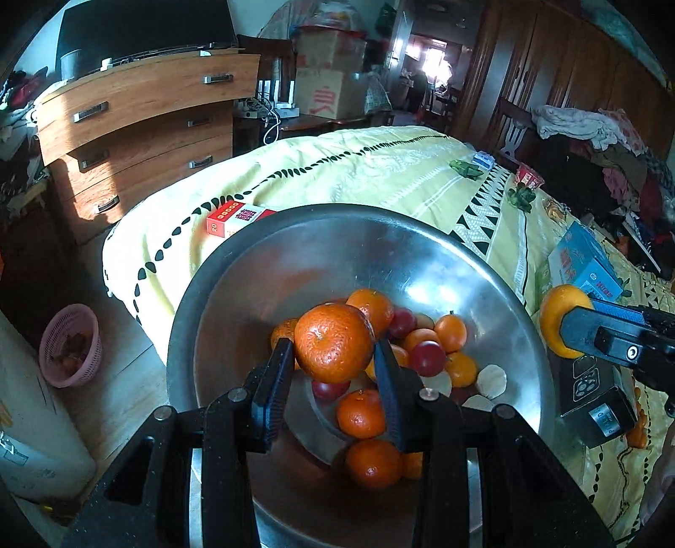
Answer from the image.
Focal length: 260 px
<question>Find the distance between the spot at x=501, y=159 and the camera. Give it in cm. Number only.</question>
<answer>152</answer>
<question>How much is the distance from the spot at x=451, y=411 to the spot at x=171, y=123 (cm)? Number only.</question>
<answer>107</answer>
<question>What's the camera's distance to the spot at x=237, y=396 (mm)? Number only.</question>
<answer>73</answer>
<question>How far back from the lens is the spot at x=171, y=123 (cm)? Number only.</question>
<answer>67</answer>
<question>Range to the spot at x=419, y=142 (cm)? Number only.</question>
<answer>84</answer>
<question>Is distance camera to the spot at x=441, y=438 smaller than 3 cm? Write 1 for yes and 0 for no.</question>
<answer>0</answer>
